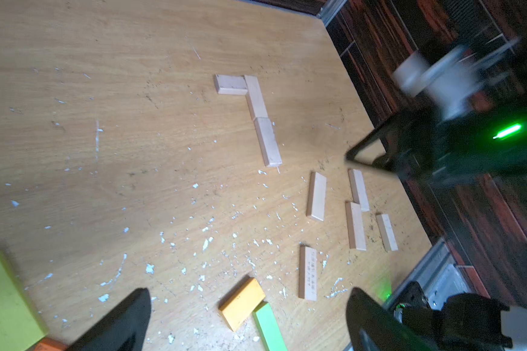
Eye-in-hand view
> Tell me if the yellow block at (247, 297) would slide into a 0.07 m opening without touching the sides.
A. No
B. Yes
B
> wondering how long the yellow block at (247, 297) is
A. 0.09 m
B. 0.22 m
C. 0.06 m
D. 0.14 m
C
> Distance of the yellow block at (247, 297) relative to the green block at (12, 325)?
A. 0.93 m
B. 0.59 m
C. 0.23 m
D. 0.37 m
C
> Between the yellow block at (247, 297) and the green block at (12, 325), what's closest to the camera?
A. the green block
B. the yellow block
A
